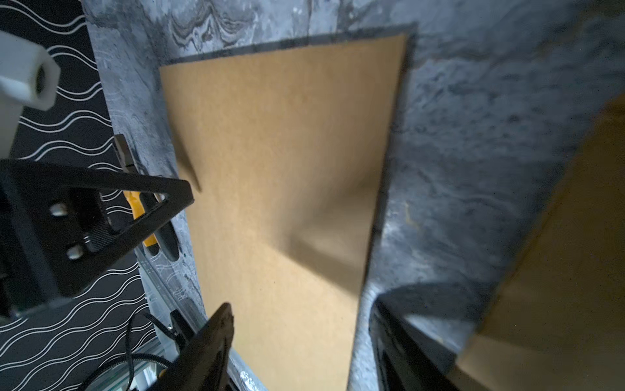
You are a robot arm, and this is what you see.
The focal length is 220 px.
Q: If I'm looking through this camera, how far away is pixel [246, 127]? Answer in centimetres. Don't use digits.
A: twelve centimetres
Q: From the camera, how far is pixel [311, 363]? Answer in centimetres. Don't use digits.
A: fourteen centimetres
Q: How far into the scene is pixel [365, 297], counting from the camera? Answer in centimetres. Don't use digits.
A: ten centimetres
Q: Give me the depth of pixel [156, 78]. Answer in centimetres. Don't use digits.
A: eighteen centimetres
